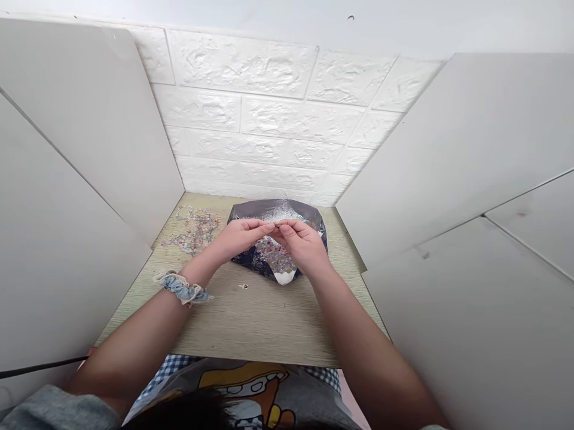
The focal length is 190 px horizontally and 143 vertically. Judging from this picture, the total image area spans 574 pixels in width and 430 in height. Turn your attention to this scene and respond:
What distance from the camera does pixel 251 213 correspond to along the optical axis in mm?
427

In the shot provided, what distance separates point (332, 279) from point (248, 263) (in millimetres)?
142

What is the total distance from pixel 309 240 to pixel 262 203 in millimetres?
183

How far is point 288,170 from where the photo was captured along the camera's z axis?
424 millimetres

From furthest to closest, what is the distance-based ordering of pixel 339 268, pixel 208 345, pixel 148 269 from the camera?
pixel 339 268
pixel 148 269
pixel 208 345

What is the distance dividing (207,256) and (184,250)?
134 mm

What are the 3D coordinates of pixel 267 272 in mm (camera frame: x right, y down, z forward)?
(-34, 128, 318)

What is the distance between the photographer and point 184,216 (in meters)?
0.395

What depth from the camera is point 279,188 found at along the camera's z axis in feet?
1.532

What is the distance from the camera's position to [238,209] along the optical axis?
0.417 meters

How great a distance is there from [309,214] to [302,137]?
221mm

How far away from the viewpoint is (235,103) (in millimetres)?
297

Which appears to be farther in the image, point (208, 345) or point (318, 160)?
point (318, 160)

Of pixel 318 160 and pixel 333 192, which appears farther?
pixel 333 192

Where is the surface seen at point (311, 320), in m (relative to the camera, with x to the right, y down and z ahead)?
(0.034, 0.213, 0.299)

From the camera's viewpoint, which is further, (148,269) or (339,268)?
(339,268)

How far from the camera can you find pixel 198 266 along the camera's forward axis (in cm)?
22.6

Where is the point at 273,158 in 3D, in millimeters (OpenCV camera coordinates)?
(-31, -154, 394)

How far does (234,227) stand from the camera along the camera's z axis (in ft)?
0.867

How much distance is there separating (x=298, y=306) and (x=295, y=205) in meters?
0.263

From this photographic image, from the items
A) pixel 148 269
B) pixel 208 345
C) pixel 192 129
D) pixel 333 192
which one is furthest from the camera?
pixel 333 192

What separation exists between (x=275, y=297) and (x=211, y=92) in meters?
0.442

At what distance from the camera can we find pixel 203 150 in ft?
1.190
